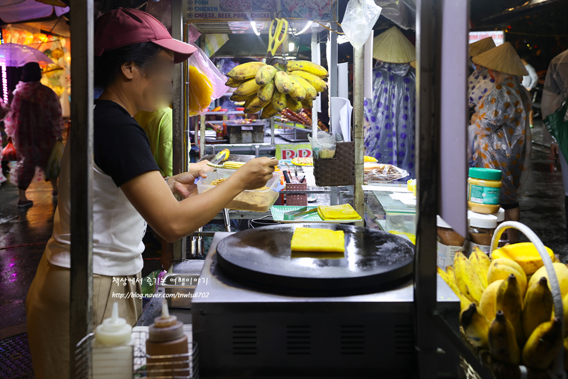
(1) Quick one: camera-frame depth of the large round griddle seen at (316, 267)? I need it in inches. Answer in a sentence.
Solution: The large round griddle seen at (316, 267) sits about 42.2 inches away.
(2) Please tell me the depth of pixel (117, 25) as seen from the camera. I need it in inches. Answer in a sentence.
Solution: That's 52.2 inches.
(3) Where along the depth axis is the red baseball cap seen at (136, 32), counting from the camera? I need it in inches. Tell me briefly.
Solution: Looks like 52.2 inches.
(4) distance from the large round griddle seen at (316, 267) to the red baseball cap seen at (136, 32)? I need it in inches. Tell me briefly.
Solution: Around 27.3 inches.
